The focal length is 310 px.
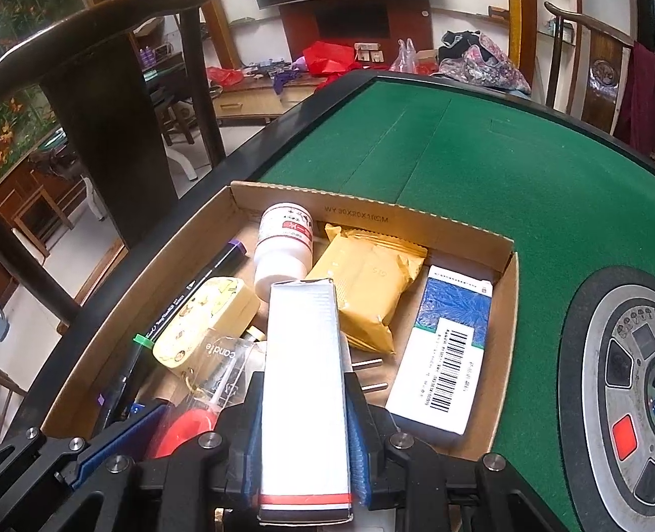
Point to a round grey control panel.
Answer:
(649, 401)

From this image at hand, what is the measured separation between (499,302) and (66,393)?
261mm

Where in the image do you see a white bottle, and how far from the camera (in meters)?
(283, 250), 0.171 meters

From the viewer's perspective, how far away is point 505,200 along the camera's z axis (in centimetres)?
23.4

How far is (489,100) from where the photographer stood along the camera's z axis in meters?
0.386

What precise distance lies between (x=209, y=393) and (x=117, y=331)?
9.5 cm

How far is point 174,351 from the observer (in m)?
0.140

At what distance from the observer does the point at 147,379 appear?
0.529ft

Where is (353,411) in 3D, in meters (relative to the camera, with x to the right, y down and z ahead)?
(0.009, 0.045, 0.089)

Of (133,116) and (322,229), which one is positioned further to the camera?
(133,116)

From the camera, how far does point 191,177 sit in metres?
1.837

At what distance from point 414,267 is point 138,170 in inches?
13.72

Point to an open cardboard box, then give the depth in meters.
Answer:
(502, 254), 0.155 meters

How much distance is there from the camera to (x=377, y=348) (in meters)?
0.148

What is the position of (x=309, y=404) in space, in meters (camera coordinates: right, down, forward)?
(-0.005, 0.043, 0.090)

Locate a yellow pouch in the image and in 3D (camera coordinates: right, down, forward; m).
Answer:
(368, 280), at (0.021, 0.007, 0.158)

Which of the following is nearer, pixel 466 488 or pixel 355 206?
pixel 466 488

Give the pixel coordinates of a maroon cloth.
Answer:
[647, 98]

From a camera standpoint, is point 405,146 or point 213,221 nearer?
point 213,221

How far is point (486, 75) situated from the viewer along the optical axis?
3.997 feet

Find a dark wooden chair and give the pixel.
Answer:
(102, 102)

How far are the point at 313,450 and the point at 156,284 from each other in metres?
0.158

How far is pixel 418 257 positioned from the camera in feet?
0.610
